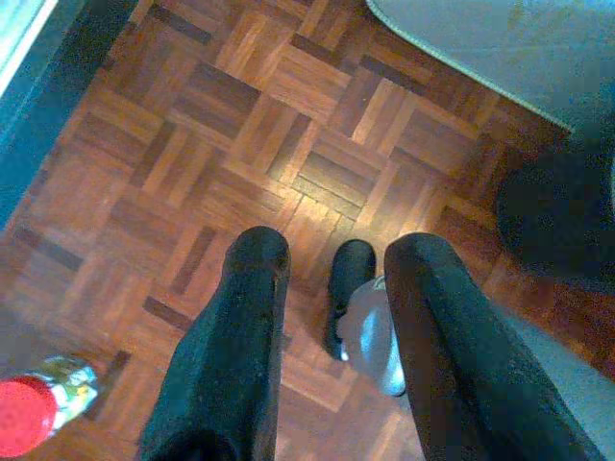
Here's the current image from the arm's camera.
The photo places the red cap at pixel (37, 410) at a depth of 20.6 in.
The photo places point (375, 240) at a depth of 26.3 in.
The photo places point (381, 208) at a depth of 26.4 in.
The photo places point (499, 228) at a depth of 26.6 in.
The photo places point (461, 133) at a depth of 26.9 in.
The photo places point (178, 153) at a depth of 26.3 in.
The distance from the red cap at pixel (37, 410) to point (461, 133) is 30.5 in.
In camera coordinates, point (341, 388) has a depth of 25.8 in.
